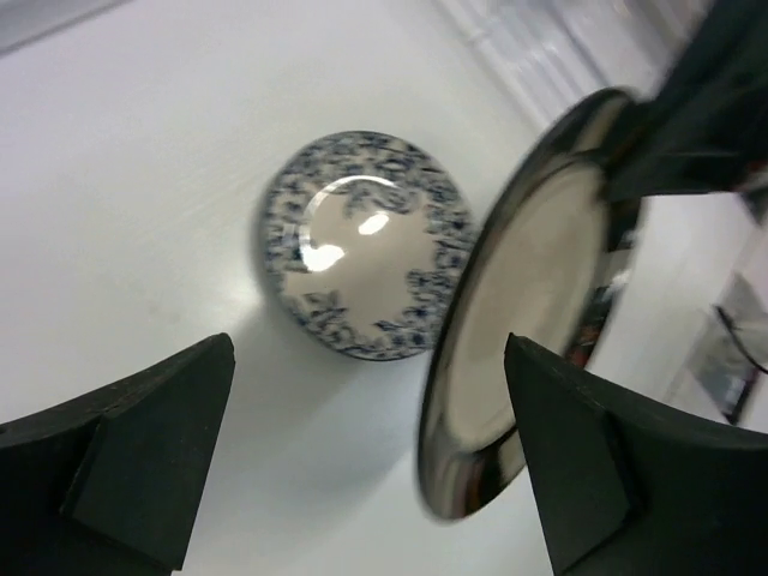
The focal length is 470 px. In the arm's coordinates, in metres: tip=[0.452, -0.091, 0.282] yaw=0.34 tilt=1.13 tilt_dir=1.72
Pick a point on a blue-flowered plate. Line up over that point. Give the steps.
Blue-flowered plate: at (369, 237)
Going straight down, the gripper lands at: (257, 376)
Gap right in the picture ≈ 0.096 m
Gap up in the picture ≈ 0.131 m
Picture right, in the arm's axes = (cos(yaw), sin(yaw)) = (cos(0.34), sin(0.34)) = (0.943, 0.333)
Picture up, in the arm's axes = (-sin(yaw), cos(yaw)) = (-0.333, 0.943)
Move = gap right × picture right + gap up × picture up = 0.096 × (0.943, 0.333) + 0.131 × (-0.333, 0.943) = (0.047, 0.156) m
Target = tip + move = (0.452, -0.091) + (0.047, 0.156) = (0.499, 0.065) m
Distance to move = √(0.047² + 0.156²) = 0.163 m
Lined up before moving (within 0.02 m)? 0.163 ≥ 0.02, so no
